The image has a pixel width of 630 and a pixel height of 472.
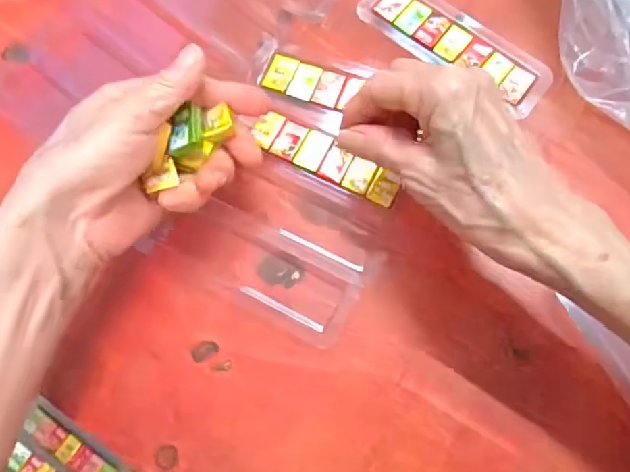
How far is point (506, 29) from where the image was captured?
344mm

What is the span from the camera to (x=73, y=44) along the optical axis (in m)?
0.373

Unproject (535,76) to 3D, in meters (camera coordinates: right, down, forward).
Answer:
(0.147, -0.106, 0.324)

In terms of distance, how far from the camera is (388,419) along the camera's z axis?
289 millimetres

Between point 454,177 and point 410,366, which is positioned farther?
point 410,366

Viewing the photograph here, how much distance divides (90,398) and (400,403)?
6.64 inches

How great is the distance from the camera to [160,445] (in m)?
0.301

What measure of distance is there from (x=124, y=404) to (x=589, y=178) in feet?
0.995

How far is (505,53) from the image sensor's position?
0.329 metres

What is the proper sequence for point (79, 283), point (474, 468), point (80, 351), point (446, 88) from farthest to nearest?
point (80, 351) > point (474, 468) > point (79, 283) > point (446, 88)

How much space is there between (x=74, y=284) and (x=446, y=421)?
199mm

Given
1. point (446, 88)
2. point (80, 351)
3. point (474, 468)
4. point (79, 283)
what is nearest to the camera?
point (446, 88)

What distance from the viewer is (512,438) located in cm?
28.1

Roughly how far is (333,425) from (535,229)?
6.20 inches

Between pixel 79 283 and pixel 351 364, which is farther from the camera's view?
pixel 351 364

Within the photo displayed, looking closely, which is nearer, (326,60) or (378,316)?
(378,316)

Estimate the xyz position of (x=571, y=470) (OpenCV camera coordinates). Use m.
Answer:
(0.137, 0.124, 0.272)

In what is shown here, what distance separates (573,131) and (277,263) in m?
0.211

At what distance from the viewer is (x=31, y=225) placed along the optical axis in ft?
0.762

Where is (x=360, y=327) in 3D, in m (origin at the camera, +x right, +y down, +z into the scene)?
(0.028, 0.051, 0.303)

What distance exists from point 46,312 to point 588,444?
275mm

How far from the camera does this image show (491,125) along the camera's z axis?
0.689ft

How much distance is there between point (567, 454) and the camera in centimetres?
27.5
